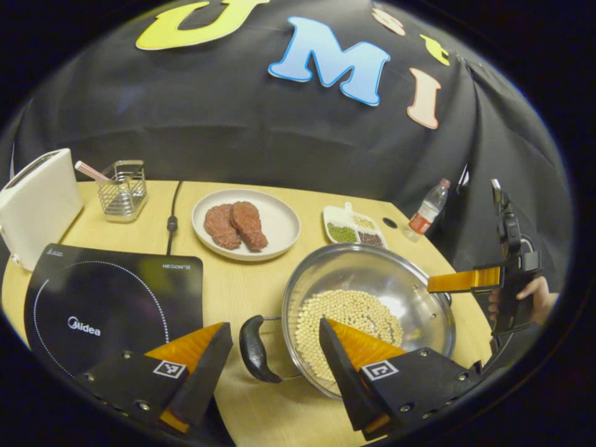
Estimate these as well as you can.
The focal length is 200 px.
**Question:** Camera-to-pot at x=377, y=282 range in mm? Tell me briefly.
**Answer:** It's roughly 306 mm from the lens.

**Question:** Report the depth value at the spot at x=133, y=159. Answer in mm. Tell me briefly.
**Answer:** It's 374 mm away.

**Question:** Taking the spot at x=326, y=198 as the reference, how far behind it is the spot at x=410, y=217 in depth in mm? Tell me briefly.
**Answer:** Just about 243 mm.

